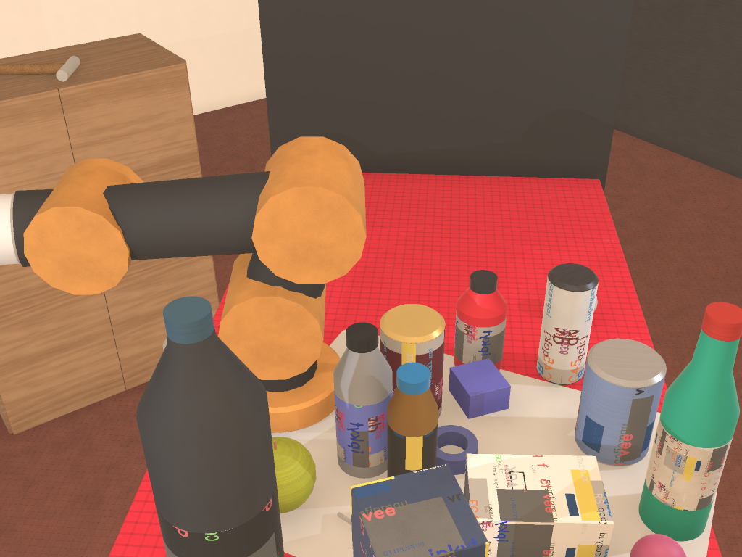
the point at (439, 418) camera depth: 882 mm
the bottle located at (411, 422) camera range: 734 mm
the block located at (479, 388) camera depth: 873 mm
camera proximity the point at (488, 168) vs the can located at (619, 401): the can located at (619, 401)
